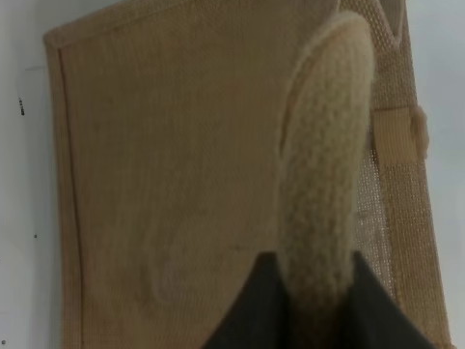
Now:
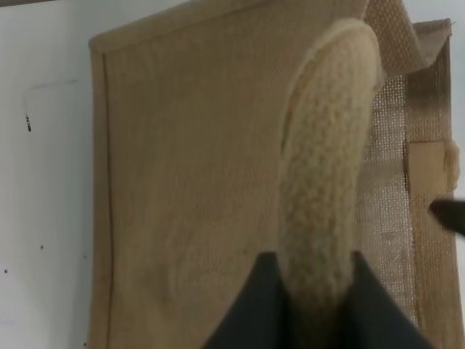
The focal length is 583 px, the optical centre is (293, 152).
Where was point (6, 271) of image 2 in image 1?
out of view
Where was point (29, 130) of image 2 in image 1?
[22, 113]
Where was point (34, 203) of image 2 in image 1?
[25, 191]
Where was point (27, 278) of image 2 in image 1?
[18, 269]
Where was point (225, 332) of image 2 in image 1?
on the gripper
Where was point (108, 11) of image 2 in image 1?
out of view
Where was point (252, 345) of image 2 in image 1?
on the gripper
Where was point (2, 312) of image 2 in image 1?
out of view
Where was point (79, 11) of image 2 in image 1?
out of view
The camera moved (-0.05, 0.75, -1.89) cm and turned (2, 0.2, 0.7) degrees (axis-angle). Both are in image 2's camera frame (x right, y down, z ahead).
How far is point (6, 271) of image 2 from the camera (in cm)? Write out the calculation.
Same point in image 1: out of view, so can't triangulate
Depth ≈ 45.5 cm
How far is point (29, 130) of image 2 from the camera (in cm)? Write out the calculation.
Same point in image 1: (22, 113)
Lens distortion: small
Without the rotation = (22, 113) rotated by (-2, -0.2, -0.7) degrees = (20, 137)
Parallax in x = 20 - 29 = -9 px, too small to triangulate
Depth ≈ 47.7 cm
